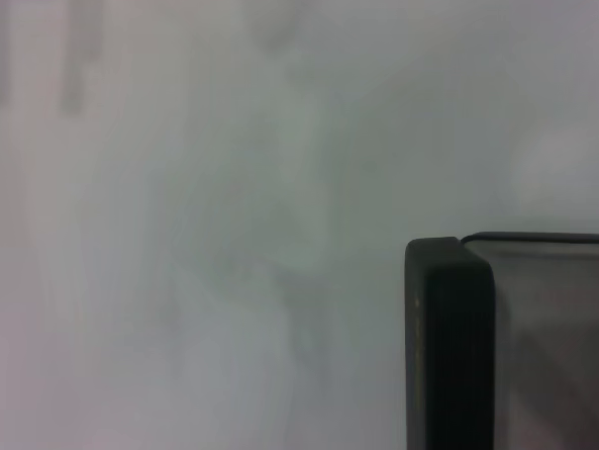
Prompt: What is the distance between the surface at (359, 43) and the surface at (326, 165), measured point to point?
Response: The surface at (359, 43) and the surface at (326, 165) are 5.2 cm apart.

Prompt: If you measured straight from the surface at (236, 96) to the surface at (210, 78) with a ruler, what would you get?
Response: The distance of the surface at (236, 96) from the surface at (210, 78) is about 1.6 cm.

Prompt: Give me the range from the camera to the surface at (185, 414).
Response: Relative to the camera, the surface at (185, 414) sits at a depth of 32.0 cm.

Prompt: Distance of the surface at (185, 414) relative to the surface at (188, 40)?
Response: The surface at (188, 40) and the surface at (185, 414) are 18.7 cm apart.

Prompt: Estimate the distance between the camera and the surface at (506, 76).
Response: Seen from the camera, the surface at (506, 76) lies at a depth of 23.4 cm.

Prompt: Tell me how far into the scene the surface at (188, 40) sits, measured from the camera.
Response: The depth of the surface at (188, 40) is 28.6 cm.

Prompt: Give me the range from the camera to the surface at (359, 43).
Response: The camera is separated from the surface at (359, 43) by 25.7 cm.

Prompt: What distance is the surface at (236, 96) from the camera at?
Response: Along the camera's viewing axis, the surface at (236, 96) is 28.2 cm out.

